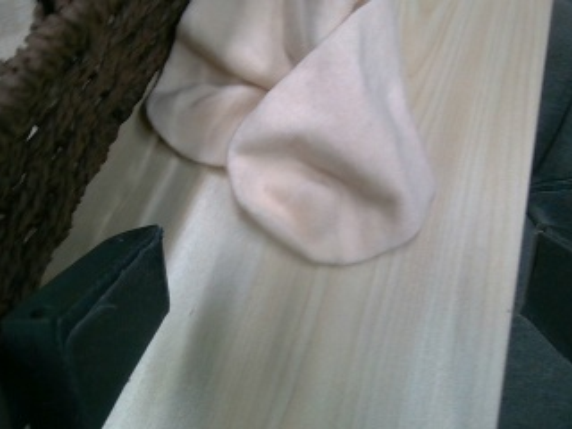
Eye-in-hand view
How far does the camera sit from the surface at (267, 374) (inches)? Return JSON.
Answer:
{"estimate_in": 5.4}
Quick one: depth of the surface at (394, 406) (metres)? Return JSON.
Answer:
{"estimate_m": 0.140}
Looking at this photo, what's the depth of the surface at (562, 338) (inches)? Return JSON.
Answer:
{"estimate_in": 3.0}
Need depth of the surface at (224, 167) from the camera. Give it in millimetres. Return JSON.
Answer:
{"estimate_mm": 157}
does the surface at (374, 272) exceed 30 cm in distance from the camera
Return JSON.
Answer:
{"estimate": false}
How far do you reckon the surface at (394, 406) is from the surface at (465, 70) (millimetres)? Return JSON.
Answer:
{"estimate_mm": 161}
